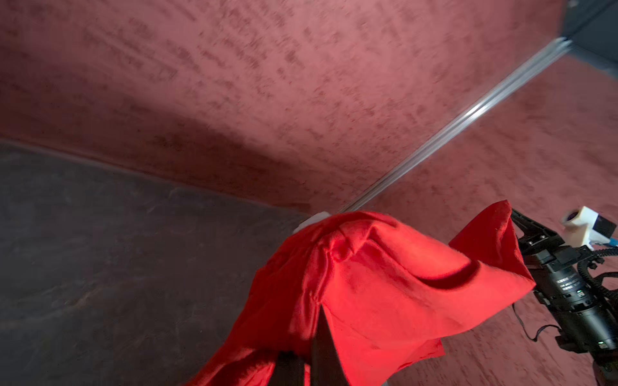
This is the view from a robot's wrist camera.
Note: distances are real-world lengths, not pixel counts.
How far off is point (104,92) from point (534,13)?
0.994 m.
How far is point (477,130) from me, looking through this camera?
0.754 m.
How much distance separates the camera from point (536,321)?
0.564 m.
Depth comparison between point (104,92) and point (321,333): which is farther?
Point (104,92).
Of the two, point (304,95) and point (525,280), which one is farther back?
Point (304,95).
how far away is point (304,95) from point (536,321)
0.809 m.
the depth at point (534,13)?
0.539 m.
